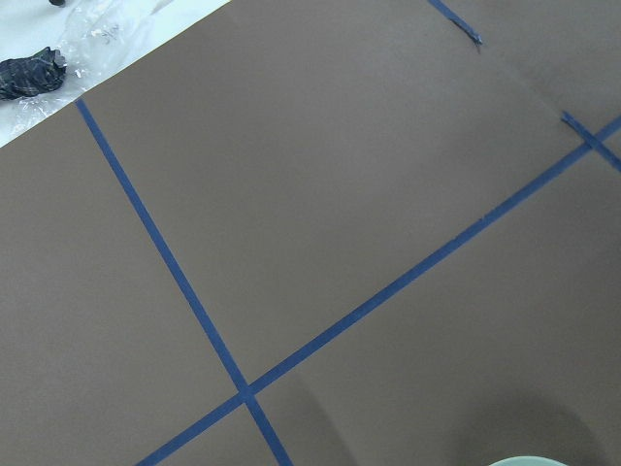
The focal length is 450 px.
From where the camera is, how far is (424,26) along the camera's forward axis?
0.495m

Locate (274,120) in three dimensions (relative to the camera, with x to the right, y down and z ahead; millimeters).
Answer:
(-39, -122, 481)

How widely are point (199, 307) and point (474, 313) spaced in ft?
0.817

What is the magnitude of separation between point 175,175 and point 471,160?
30.0 centimetres

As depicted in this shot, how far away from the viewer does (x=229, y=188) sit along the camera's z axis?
0.462 m

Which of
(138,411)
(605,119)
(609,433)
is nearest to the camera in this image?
(609,433)

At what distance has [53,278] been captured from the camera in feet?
1.491

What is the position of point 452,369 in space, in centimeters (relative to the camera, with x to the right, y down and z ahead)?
(11.8, 11.2, 37.7)

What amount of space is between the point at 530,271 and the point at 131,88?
46.4 cm

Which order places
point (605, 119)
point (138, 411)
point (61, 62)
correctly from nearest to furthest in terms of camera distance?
point (138, 411)
point (605, 119)
point (61, 62)

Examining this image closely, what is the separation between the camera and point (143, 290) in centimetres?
43.7

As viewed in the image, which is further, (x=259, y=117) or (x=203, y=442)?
(x=259, y=117)

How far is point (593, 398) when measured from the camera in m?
0.356

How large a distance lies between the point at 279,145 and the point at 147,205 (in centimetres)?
15.1

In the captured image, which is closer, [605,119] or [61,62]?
[605,119]

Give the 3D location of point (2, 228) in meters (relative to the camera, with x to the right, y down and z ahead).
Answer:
(-0.331, -0.008, 0.482)

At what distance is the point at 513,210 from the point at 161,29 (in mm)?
549

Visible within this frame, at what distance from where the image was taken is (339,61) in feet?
1.625

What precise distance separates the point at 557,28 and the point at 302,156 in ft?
0.988

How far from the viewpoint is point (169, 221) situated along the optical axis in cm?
45.8

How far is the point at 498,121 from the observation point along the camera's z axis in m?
0.447

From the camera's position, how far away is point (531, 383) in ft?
1.200

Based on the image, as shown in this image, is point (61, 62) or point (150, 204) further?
point (61, 62)
